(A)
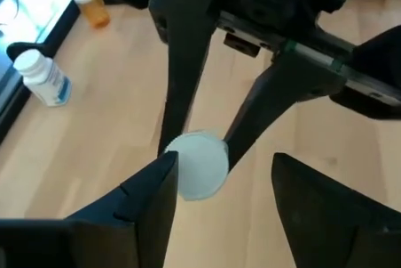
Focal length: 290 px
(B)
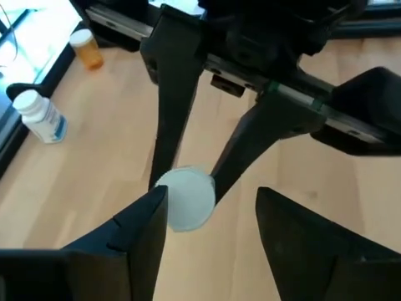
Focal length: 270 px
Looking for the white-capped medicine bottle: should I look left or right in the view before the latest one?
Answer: Left.
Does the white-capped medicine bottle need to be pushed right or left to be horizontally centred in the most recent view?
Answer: Right.
